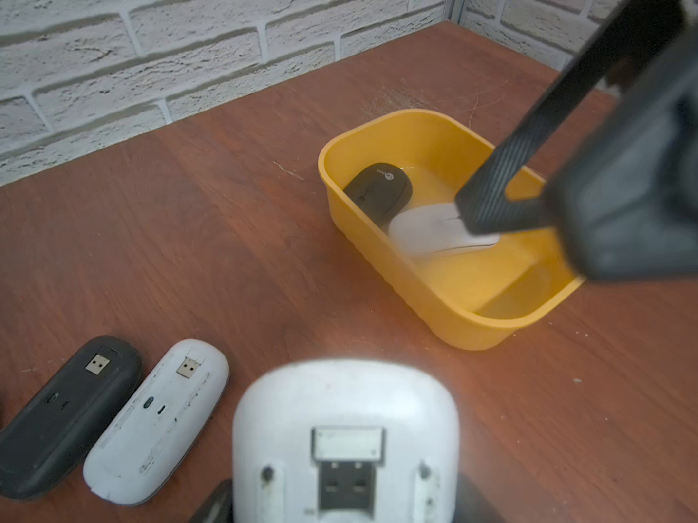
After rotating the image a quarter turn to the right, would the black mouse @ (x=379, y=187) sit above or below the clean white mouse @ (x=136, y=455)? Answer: Below
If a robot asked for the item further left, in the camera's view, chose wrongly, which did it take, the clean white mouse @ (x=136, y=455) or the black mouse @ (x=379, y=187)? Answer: The black mouse
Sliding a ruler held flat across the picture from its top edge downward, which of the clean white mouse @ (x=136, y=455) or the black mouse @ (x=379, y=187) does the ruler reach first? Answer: The black mouse
